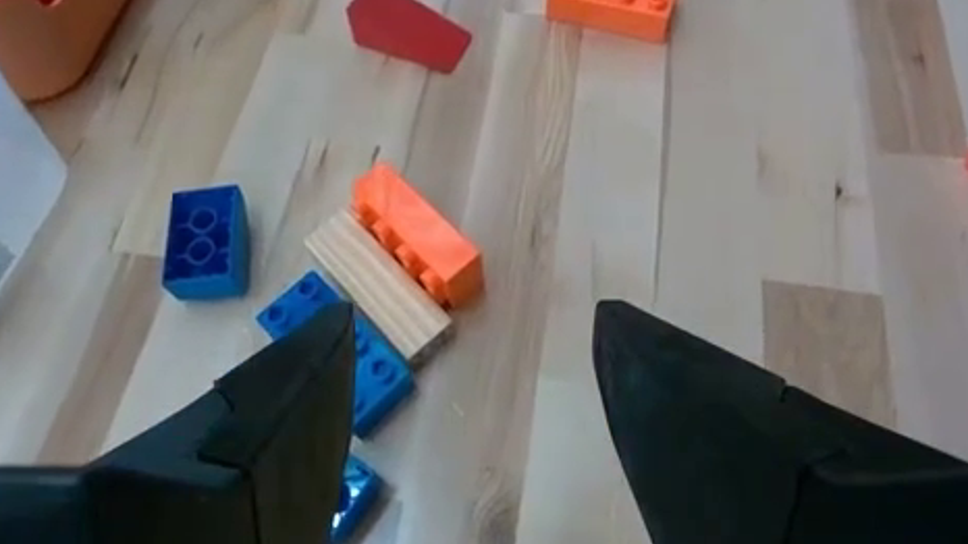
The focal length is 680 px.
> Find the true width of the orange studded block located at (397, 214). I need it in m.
0.025
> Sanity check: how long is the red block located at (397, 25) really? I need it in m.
0.066
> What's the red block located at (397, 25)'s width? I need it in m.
0.033
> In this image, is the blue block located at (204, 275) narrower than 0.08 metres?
yes
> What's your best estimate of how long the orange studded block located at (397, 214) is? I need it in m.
0.071
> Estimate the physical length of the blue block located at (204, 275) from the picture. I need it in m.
0.052
